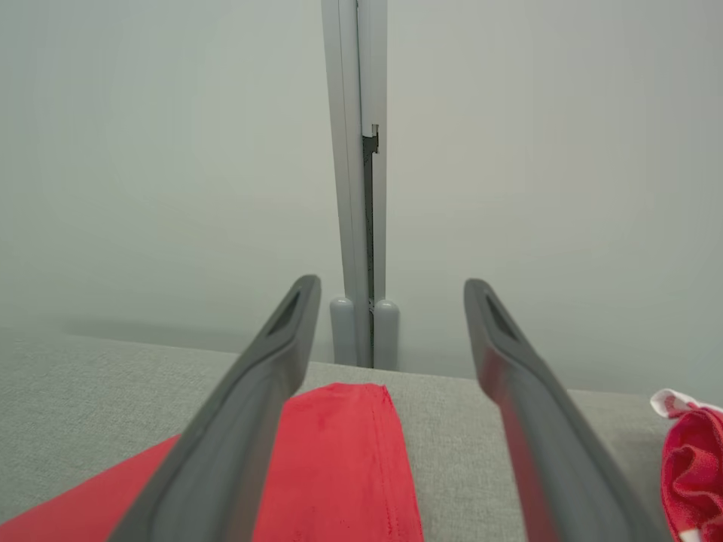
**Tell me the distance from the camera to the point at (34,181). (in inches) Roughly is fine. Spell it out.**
twenty-three inches

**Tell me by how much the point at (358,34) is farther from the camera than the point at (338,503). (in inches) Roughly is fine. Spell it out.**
seven inches

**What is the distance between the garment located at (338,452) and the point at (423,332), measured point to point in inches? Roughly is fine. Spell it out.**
fifteen inches

